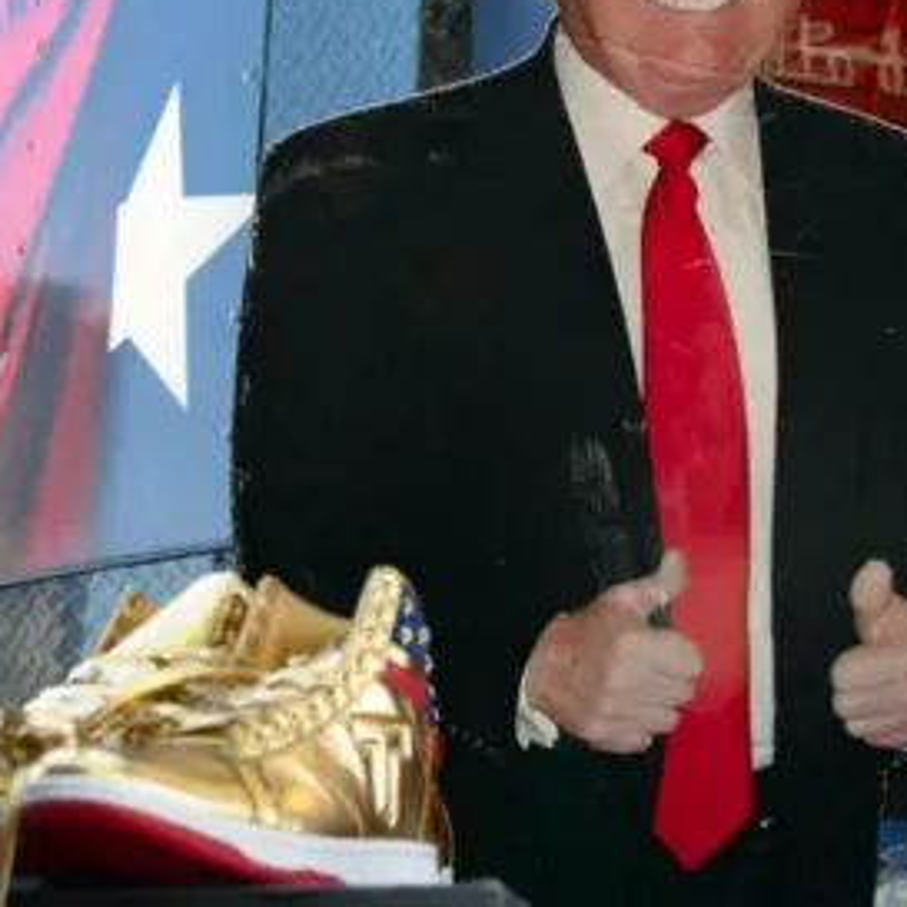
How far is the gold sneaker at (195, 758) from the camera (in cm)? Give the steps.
Edge pixels: (0, 820), (445, 820)
True size parallel to the image plane ≈ 21.1 cm
Size in the image = 445 - 0 = 445 px
Focal length ≈ 1940 px
Distance = focal length × true size / size in the image = 1940 × 21.1 / 445 = 92.0 cm
